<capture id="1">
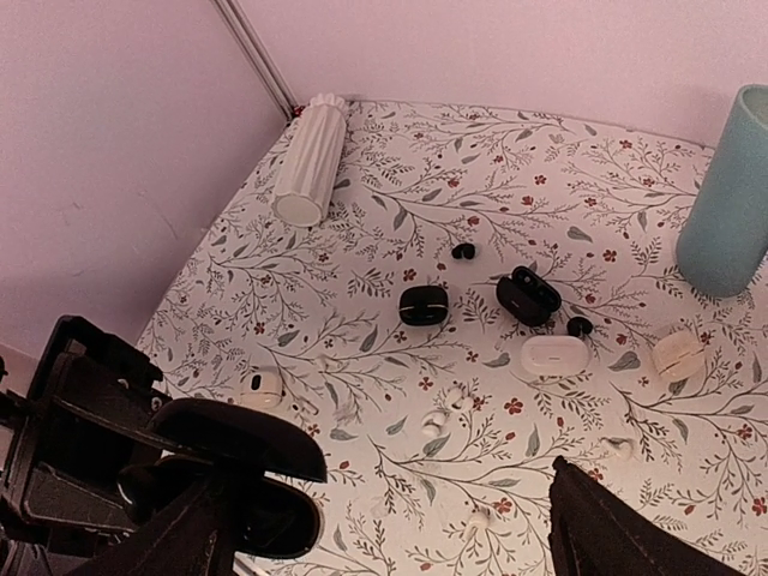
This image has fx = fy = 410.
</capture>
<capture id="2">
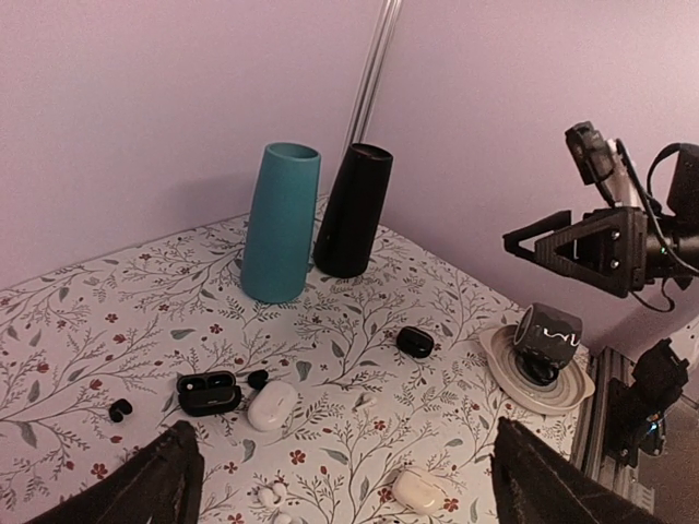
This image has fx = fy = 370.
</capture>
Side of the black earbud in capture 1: right.
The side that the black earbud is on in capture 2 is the left.
